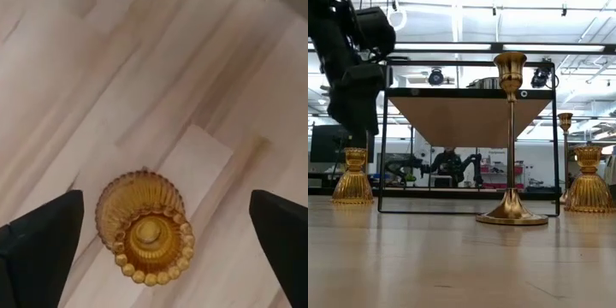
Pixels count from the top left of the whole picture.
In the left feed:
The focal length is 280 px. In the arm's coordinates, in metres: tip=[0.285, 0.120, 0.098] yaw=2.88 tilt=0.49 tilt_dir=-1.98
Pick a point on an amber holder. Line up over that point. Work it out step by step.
Amber holder: at (143, 226)
Going straight down, the gripper lands at: (147, 200)
Offset right in the image ≈ -0.008 m
Offset up in the image ≈ -0.012 m
Image right, in the arm's axes = (cos(yaw), sin(yaw)) = (cos(2.88), sin(2.88)) = (-0.966, 0.259)
Image up, in the arm's axes = (-sin(yaw), cos(yaw)) = (-0.259, -0.966)
Move = offset right × image right + offset up × image up = -0.008 × (-0.966, 0.259) + (-0.012) × (-0.259, -0.966) = (0.011, 0.010) m
New position = tip + move = (0.285, 0.120) + (0.011, 0.010) = (0.296, 0.130) m
Distance to move = √(0.011² + 0.010²) = 0.015 m
Already lined up (within 0.02 m)? 0.015 < 0.02, so yes
